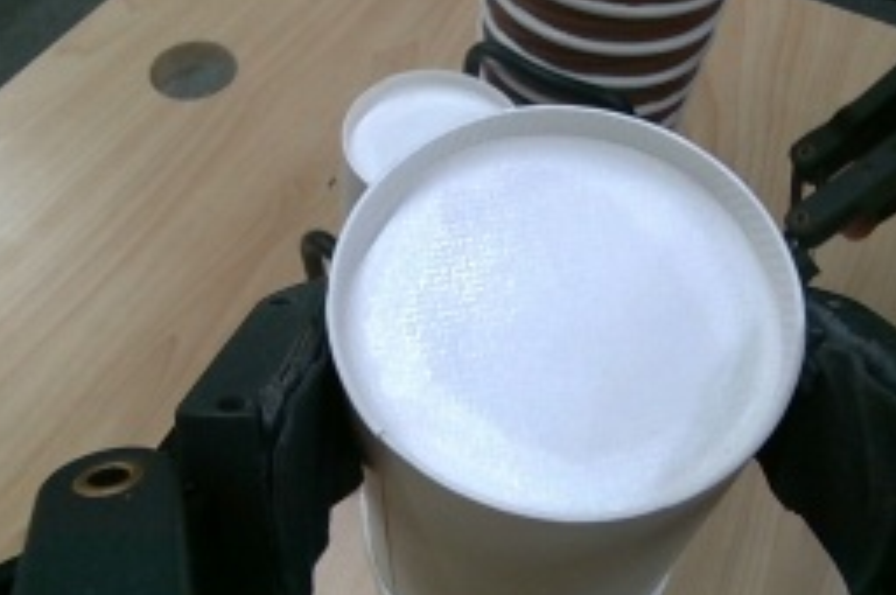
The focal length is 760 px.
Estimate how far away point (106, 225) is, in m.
0.377
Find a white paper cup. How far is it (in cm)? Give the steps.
Location: (565, 316)
Edge pixels: (336, 251), (712, 500)
Apparent size = √((712 − 336)² + (500 − 251)²) = 451 px
Physical size ≈ 4.6 cm
Distance from the camera = focal length × physical size / apparent size = 760 × 4.6 / 451 = 7.8 cm
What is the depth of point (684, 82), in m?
0.279
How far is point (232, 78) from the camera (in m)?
0.435
